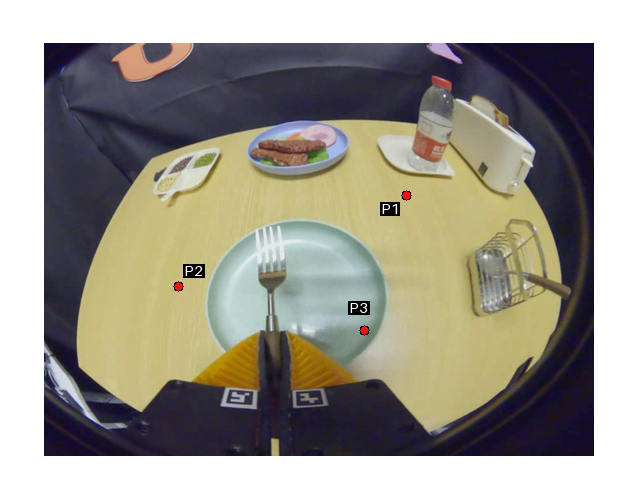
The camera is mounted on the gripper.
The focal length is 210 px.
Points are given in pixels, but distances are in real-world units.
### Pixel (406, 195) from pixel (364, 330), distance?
The direct distance between pixel (406, 195) and pixel (364, 330) works out to 253 millimeters.

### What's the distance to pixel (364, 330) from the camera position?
The picture puts pixel (364, 330) at a depth of 213 millimeters.

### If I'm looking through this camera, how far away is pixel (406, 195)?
Pixel (406, 195) lies at roughly 324 millimeters from the camera.

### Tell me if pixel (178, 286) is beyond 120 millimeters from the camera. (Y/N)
Y

